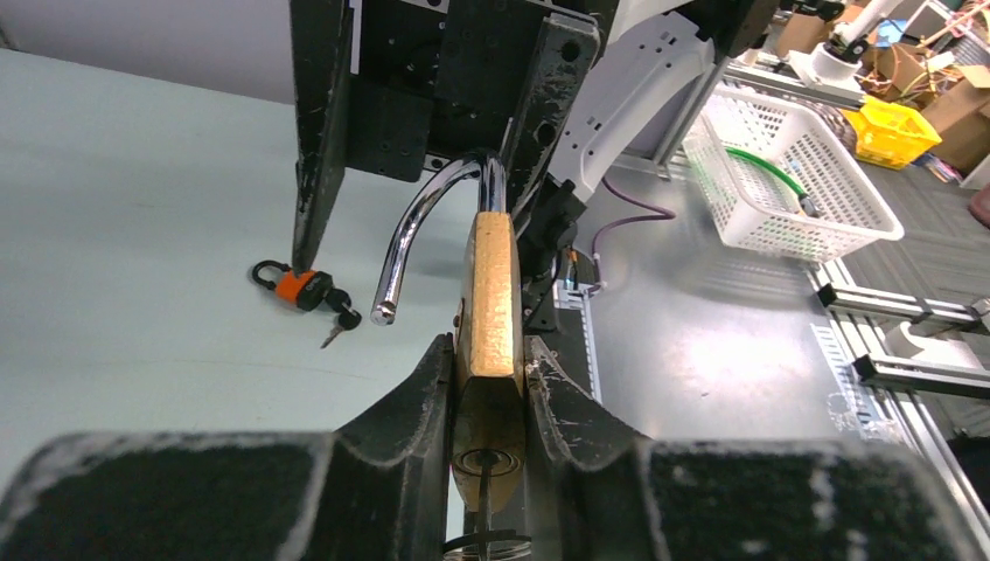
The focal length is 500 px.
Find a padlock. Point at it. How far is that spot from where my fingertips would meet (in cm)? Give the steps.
Where the fingertips would meet: at (493, 345), depth ≈ 14.9 cm
Padlock: at (304, 289), depth ≈ 52.2 cm
Ahead = object depth - fingertip depth = 52.2 - 14.9 = 37.3 cm
Right of the fingertips ≈ -20.1 cm
Down from the fingertips ≈ -1.1 cm
Distance = √(ahead² + right² + down²) = √(37.3² + (-20.1)² + (-1.1)²) = 42.4 cm
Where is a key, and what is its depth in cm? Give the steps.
Position in the image: (348, 320)
Edges: (320, 347), (357, 311)
Span in pixels = √((357 - 320)² + (347 - 311)²) = 52 px
True span ≈ 5.2 cm
Depth = focal length × true span / span in pixels = 500 × 5.2 / 52 = 50.0 cm
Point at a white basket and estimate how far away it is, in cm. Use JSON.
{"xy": [758, 123], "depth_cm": 94.1}
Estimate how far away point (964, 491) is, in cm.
58.5
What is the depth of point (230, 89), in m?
0.771
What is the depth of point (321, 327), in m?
0.524
